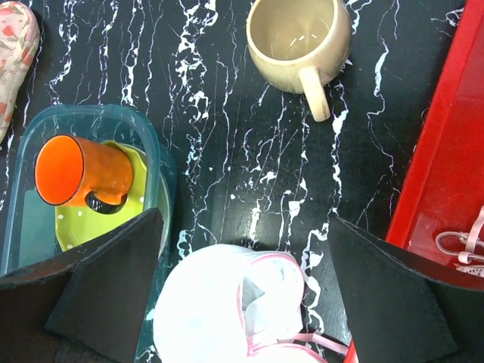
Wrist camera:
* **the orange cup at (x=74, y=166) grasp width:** 0.08 m
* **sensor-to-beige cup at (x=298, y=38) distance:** 0.34 m
